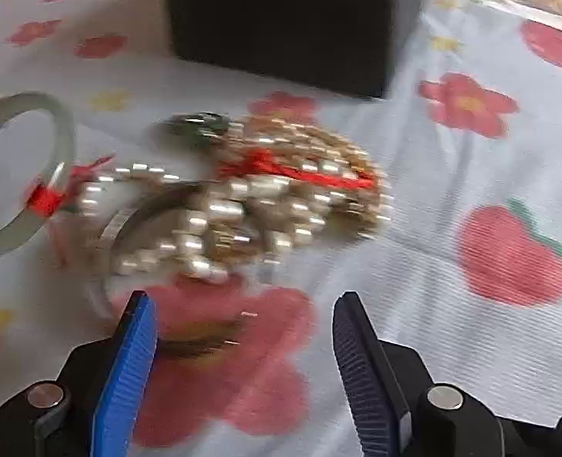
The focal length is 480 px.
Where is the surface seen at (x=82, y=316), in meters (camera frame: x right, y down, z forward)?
(-0.066, 0.030, 0.148)

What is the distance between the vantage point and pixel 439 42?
10.80 inches

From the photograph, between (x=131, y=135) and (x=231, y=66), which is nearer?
(x=131, y=135)

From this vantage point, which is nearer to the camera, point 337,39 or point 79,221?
point 79,221

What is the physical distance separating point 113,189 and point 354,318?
12.4cm

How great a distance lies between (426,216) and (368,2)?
9.6 cm

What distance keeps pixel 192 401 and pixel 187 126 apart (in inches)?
4.82

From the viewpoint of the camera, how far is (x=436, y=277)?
0.523 ft

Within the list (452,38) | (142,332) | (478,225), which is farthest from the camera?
(452,38)

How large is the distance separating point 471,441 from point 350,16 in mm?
184

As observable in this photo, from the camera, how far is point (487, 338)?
0.468ft

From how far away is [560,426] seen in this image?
0.070 meters

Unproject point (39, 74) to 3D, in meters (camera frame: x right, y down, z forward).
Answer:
(-0.147, -0.093, 0.255)

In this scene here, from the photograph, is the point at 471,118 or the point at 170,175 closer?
the point at 170,175

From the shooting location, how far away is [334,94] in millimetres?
232

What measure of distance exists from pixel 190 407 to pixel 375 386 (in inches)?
2.59

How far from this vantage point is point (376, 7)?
0.191 meters

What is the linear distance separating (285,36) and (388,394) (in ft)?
0.615

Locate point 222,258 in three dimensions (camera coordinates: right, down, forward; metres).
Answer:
(-0.019, 0.010, 0.156)

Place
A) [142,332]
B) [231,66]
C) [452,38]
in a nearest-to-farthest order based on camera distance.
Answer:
[142,332], [231,66], [452,38]

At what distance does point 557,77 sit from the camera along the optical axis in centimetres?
25.2

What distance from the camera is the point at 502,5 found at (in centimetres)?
98.5

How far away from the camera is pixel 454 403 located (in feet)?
0.252
